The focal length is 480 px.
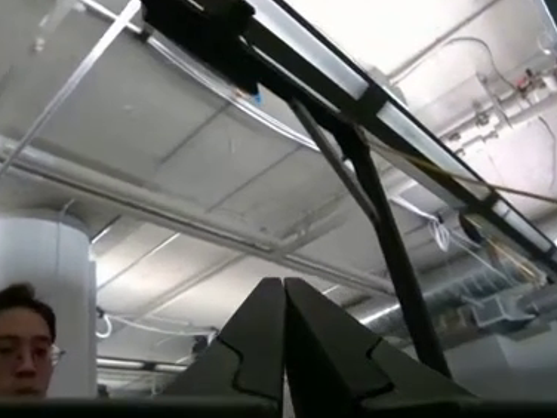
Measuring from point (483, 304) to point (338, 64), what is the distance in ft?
14.423

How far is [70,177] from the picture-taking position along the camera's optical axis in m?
2.745

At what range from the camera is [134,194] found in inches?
121.65

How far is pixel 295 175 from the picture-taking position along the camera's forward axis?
141.14 inches

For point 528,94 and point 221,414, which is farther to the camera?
point 528,94

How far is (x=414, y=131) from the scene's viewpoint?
2.131 metres

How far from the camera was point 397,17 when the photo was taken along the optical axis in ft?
8.323

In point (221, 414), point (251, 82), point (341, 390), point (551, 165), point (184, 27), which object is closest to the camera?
point (221, 414)

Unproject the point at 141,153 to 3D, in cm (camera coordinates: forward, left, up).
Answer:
(296.8, 86.3, 34.8)

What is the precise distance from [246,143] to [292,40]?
5.552 feet

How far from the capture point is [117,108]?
2636mm

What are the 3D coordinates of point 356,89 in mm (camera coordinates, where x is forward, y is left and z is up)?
(1807, -284, 441)

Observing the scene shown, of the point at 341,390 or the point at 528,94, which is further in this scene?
the point at 528,94

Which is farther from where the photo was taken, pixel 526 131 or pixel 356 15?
pixel 526 131

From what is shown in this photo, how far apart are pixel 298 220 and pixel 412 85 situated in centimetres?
147.9

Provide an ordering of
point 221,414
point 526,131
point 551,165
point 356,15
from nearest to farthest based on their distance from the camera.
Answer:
point 221,414, point 356,15, point 526,131, point 551,165

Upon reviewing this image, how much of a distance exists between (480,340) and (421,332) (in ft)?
17.270

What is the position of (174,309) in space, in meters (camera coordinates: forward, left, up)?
(4.688, 1.038, -0.989)

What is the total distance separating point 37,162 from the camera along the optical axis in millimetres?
2598

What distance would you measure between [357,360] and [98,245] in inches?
150.04

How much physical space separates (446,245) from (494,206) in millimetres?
1939

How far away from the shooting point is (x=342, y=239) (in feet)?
14.431

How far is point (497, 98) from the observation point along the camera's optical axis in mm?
3221
